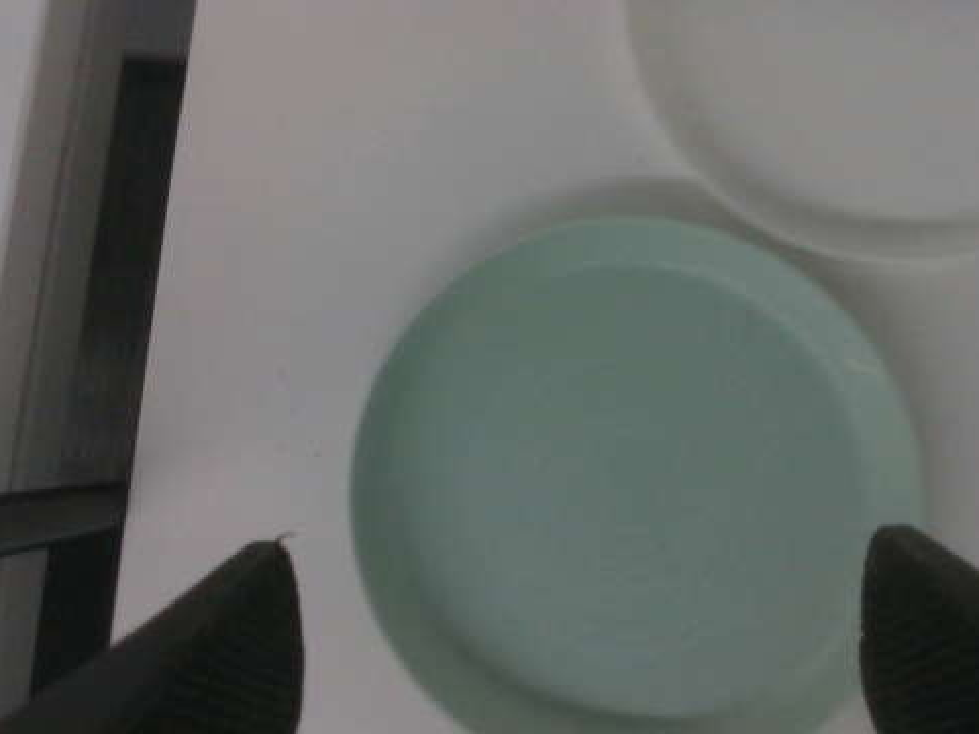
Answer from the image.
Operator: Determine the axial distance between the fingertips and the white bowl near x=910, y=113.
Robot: 23.6 cm.
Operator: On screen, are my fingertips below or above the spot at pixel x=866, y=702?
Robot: Above.
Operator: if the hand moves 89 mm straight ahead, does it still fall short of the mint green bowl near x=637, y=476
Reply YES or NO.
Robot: YES.
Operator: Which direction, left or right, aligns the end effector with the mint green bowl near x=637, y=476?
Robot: Right.
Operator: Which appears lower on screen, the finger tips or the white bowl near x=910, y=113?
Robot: The finger tips.
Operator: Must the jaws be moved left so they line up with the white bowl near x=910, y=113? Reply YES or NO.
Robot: NO.
